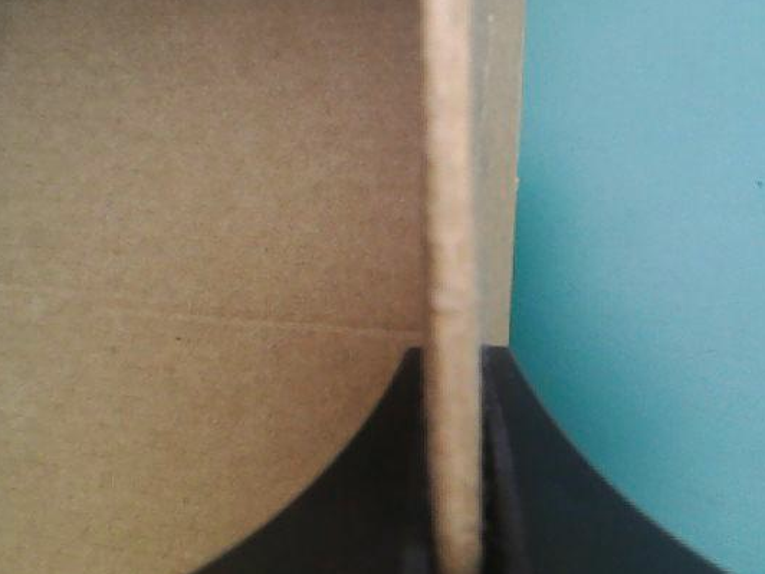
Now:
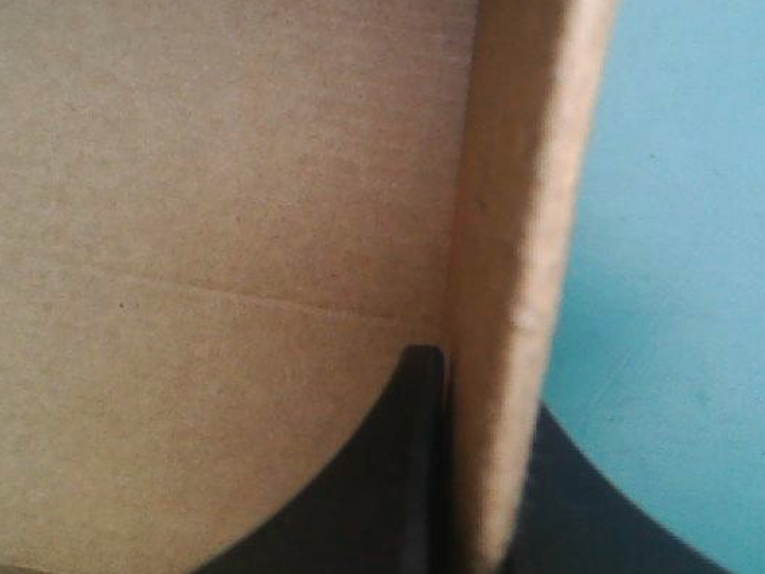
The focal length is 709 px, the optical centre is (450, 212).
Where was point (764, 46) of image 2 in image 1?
[614, 210]
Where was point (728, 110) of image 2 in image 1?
[593, 248]
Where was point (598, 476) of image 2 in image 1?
on the gripper
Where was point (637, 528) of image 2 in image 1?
on the gripper
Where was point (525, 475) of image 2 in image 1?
on the gripper
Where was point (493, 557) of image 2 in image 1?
on the gripper
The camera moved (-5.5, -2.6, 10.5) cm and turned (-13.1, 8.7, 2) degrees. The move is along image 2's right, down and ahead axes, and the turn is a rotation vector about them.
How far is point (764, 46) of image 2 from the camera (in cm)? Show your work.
Same point in image 1: (614, 210)
Lens distortion: small
Corrected for the turn = (614, 210) rotated by (13.1, -8.7, -2) degrees = (503, 43)
Shift in x = 503 - 764 = -261 px
Pixels from centre = 503 - 450 = 53 px
Depth = (focal length * move right - pixels from centre * move ahead) / shift = (709 * (-5.5) - 53 * 10.5) / (-261) = (-3899.5 - 556.5) / (-261) = -4456 / (-261) = 17.1 cm
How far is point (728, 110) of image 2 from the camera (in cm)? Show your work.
Same point in image 1: (593, 248)
Lens distortion: small
Corrected for the turn = (593, 248) rotated by (13.1, -8.7, -2) degrees = (483, 82)
Shift in x = 483 - 728 = -245 px
Pixels from centre = 483 - 450 = 33 px
Depth = (focal length * move right - pixels from centre * move ahead) / shift = (709 * (-5.5) - 33 * 10.5) / (-245) = (-3899.5 - 346.5) / (-245) = -4246 / (-245) = 17.3 cm
